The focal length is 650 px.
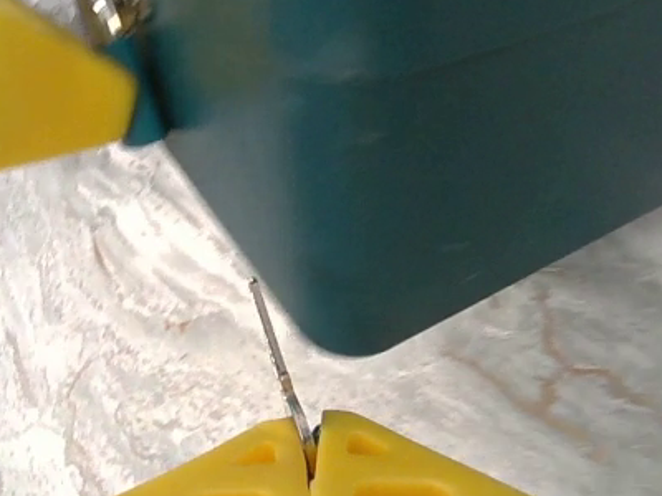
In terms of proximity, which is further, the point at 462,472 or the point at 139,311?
the point at 139,311

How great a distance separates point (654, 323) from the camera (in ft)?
0.528

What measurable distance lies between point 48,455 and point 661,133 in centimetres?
23.1

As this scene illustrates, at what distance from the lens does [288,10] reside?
0.072 metres

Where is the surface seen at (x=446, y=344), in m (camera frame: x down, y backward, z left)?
(0.027, -0.185, -0.032)

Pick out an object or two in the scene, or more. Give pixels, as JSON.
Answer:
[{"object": "key", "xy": [275, 346]}]

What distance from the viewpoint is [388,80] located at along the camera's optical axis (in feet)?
0.246

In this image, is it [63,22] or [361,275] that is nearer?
[361,275]

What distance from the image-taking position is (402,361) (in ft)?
0.622

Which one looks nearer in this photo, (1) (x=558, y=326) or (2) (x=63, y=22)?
(1) (x=558, y=326)

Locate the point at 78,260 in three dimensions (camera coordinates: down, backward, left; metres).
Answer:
(0.005, -0.279, 0.111)

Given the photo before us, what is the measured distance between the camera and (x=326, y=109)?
0.258 feet

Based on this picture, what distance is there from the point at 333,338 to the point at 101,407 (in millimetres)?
160

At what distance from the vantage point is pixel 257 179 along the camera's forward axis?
4.12 inches

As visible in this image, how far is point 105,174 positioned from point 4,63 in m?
0.192

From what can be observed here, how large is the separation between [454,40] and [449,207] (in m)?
0.030

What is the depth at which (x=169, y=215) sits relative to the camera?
262 millimetres

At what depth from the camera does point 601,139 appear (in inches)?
4.49
